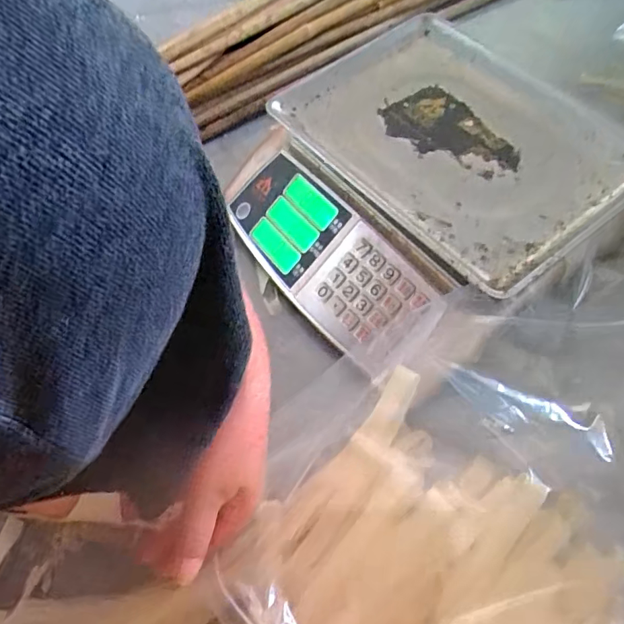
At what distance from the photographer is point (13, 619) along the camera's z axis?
1.416 feet

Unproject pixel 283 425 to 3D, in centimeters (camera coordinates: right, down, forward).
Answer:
(-2.3, 9.2, 42.2)

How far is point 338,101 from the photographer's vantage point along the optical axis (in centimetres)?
60.0

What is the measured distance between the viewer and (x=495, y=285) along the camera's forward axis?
432mm

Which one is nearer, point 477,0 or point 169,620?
point 169,620

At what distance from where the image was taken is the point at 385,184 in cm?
50.6

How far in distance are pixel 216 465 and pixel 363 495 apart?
103 millimetres

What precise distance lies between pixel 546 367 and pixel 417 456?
0.468 feet

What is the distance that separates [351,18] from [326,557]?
0.73 metres

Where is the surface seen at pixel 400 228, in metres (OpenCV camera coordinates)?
(0.083, -0.078, 0.493)

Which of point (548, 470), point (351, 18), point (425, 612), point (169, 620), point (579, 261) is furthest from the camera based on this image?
point (351, 18)

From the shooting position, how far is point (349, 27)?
2.582ft

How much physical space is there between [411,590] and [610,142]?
0.45 m

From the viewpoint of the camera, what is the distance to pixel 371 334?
49.5cm

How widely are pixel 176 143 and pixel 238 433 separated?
8.13 inches

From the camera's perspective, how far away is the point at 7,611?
1.428 ft

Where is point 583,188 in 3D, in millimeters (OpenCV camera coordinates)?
(240, -109, 460)

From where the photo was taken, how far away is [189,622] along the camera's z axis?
37.9cm

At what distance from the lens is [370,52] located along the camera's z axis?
615 mm

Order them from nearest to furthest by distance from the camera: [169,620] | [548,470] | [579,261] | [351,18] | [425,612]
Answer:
[425,612]
[169,620]
[548,470]
[579,261]
[351,18]

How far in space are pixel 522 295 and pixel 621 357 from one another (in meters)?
0.10

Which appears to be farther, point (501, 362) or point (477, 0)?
point (477, 0)

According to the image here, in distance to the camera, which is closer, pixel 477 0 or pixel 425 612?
pixel 425 612
